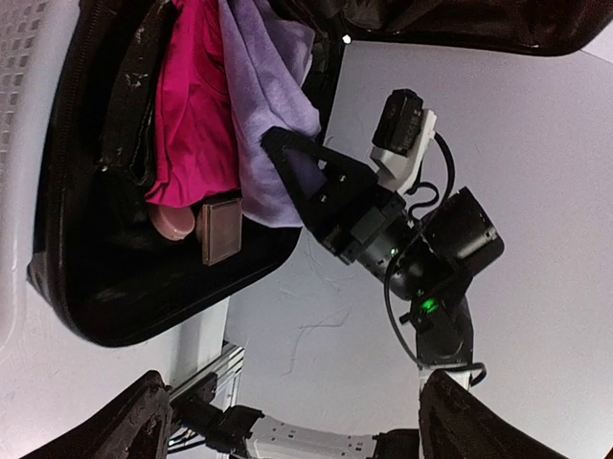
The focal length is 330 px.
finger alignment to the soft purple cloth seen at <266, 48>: Left by 22 mm, then up by 111 mm
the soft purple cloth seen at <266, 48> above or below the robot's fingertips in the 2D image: Above
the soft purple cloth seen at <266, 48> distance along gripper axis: 189 mm
